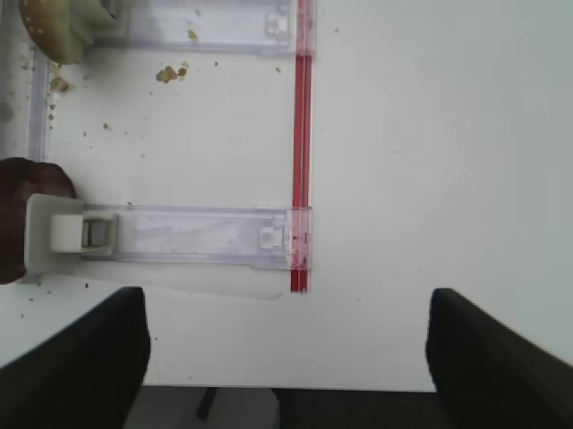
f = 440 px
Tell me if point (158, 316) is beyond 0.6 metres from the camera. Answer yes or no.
no
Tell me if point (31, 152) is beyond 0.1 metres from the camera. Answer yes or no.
yes
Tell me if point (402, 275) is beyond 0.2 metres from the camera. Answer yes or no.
yes
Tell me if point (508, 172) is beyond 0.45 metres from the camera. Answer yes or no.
no
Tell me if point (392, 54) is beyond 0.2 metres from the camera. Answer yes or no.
yes
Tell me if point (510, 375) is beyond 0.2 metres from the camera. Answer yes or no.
no
